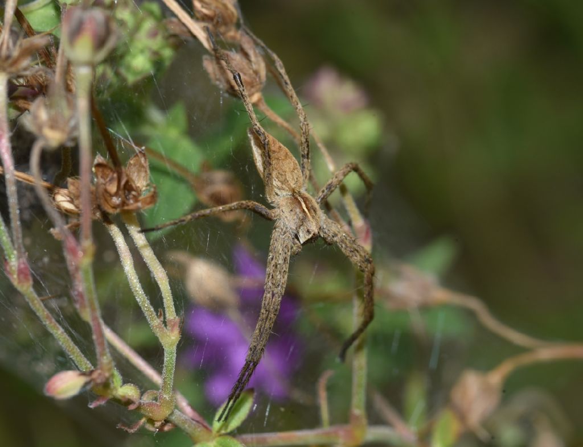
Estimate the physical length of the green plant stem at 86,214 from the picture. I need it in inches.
1.0 inches

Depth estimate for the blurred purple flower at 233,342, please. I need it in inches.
4.1 inches

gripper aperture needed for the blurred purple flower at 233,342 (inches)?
0.5 inches

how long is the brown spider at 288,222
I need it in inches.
1.6 inches

